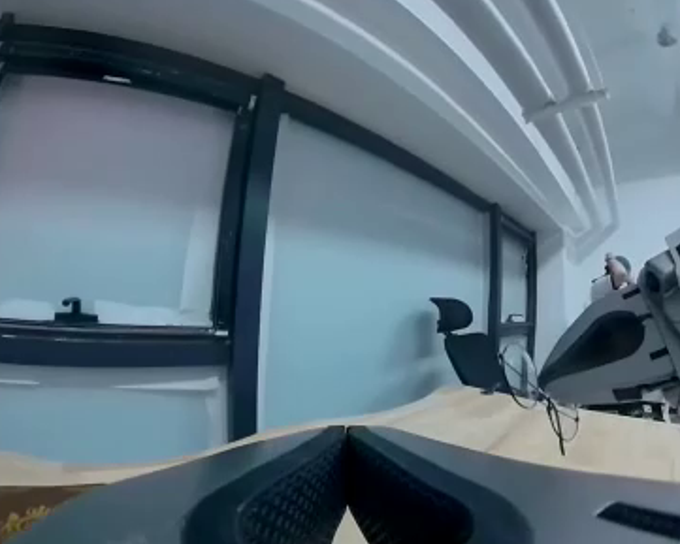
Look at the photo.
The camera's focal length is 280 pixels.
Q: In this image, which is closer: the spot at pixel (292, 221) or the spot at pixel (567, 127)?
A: The spot at pixel (292, 221)
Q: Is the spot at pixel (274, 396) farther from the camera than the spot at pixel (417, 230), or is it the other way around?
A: The spot at pixel (417, 230)
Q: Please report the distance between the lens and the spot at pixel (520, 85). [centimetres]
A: 97.3cm
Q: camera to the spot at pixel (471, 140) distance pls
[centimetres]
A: 115.5cm
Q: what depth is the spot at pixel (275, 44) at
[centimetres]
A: 70.5cm
